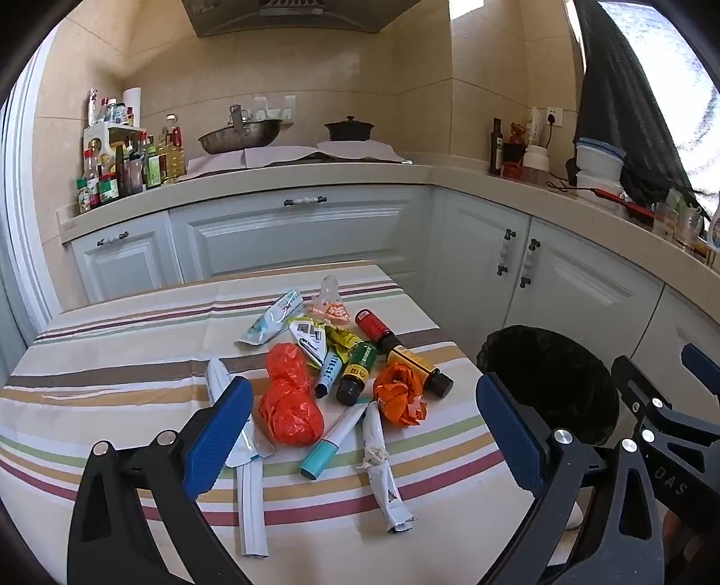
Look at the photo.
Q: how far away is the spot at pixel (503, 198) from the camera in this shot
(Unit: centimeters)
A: 55.5 centimeters.
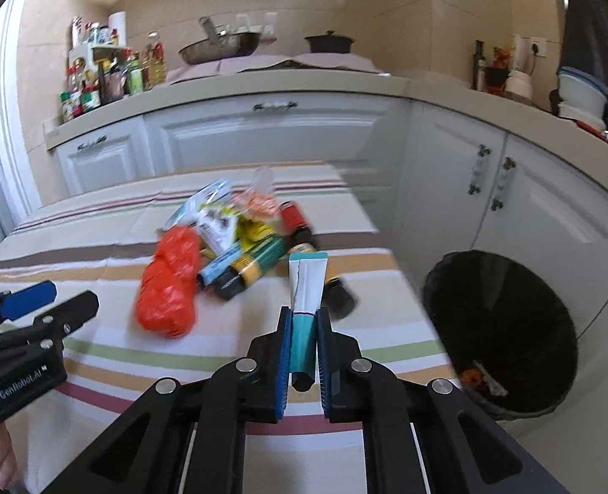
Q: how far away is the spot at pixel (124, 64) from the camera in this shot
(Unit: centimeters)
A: 66.4 centimeters.
